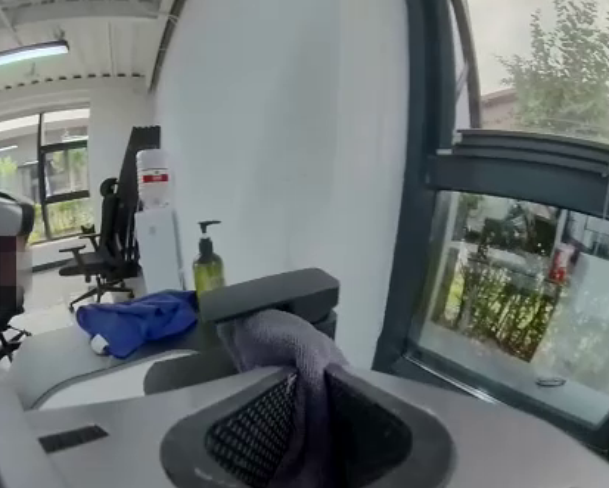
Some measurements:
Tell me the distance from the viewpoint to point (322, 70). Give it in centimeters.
31.3 centimeters
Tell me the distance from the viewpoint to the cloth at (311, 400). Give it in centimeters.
9.4 centimeters
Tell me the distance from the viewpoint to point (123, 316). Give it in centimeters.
32.4 centimeters
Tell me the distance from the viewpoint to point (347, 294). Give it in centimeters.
42.7 centimeters
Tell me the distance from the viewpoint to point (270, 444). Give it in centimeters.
7.7 centimeters
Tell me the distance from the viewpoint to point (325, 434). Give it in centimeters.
9.0 centimeters
